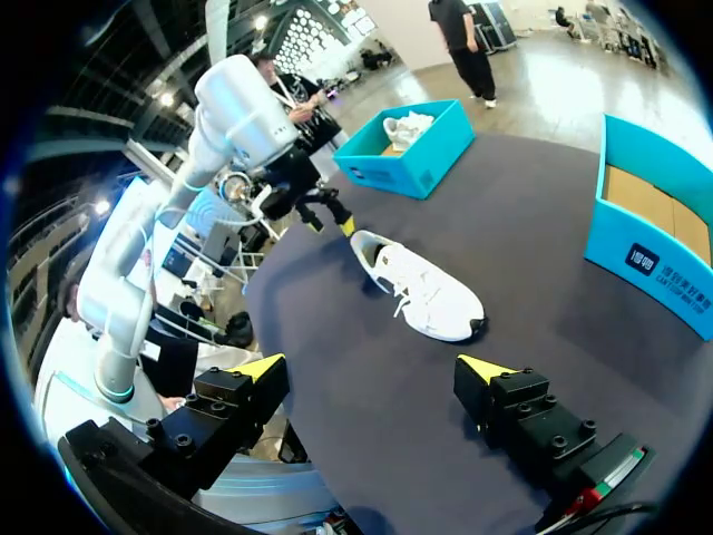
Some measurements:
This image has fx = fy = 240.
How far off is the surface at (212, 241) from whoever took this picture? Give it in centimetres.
It's roughly 234.1 cm from the lens.

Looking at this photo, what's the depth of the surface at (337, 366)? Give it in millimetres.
Close to 478 mm.

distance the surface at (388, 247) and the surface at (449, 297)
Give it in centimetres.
About 13.9 cm, straight-line.

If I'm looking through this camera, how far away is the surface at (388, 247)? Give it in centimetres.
That's 41.1 cm.

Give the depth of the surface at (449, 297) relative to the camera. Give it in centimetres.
Maybe 34.2 cm.

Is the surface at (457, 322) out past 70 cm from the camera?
No.

